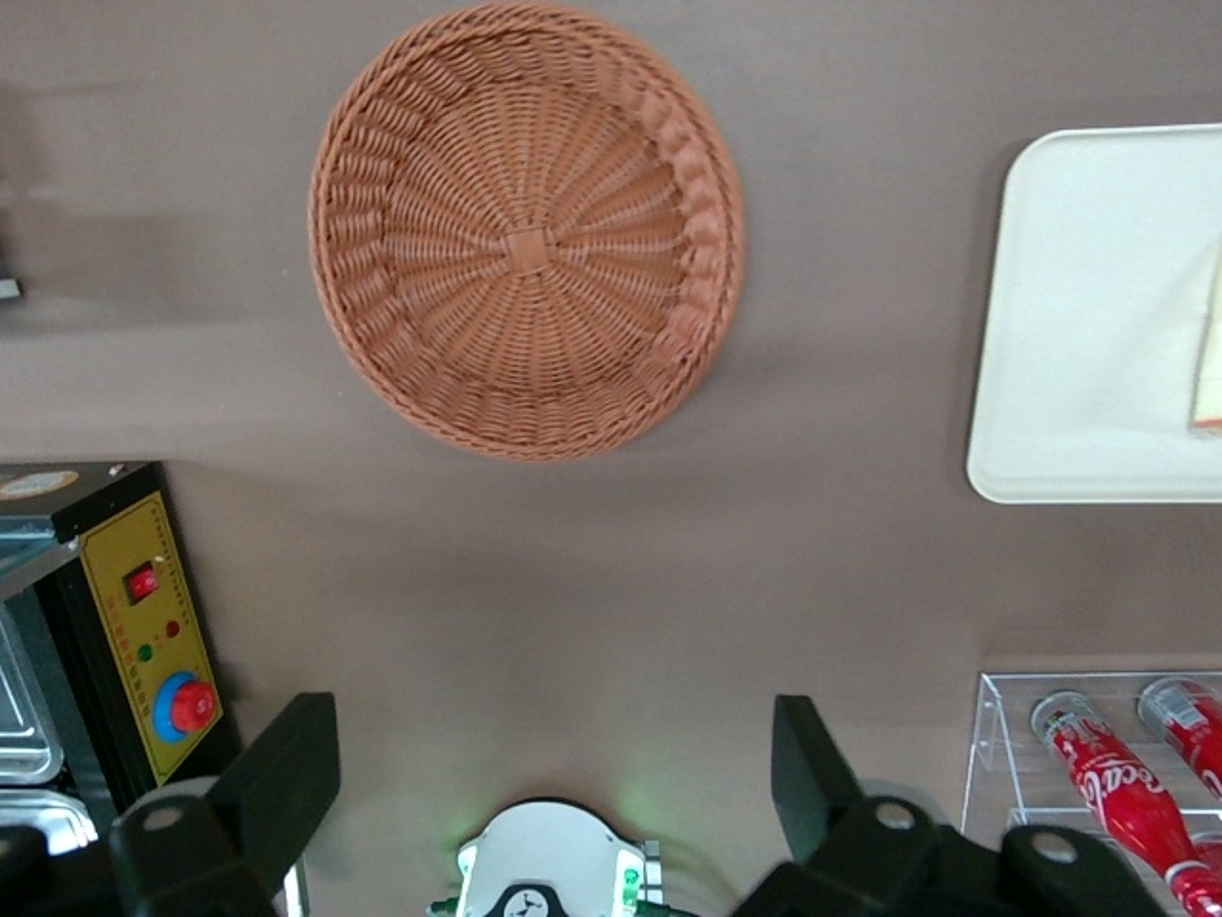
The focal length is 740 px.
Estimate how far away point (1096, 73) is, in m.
0.474
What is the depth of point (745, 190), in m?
0.515
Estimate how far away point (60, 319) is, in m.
0.589
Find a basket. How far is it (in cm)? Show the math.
Position in the image: (527, 195)
Endpoints: (312, 232), (741, 232)
Apparent span = 741 - 312 = 429 px
Physical span ≈ 28.6 cm
Distance from the camera = focal length × physical span / apparent span = 740 × 28.6 / 429 = 49.3 cm
